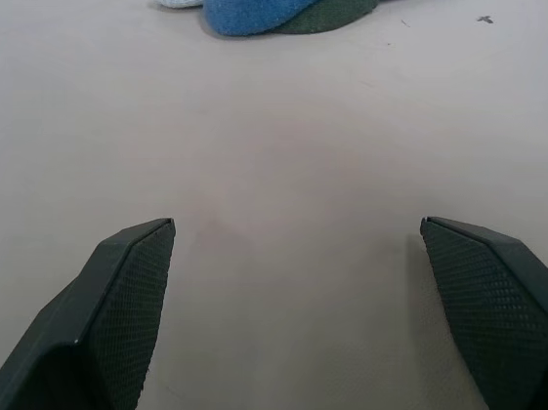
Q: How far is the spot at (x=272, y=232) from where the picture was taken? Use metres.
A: 0.111 metres
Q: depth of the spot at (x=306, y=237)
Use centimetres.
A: 10.8 centimetres
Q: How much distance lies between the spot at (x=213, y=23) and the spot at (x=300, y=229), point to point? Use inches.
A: 6.2 inches
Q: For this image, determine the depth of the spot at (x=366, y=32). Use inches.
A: 7.5 inches
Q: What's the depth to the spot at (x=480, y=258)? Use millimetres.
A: 75 millimetres
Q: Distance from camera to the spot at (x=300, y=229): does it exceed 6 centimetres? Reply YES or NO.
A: YES
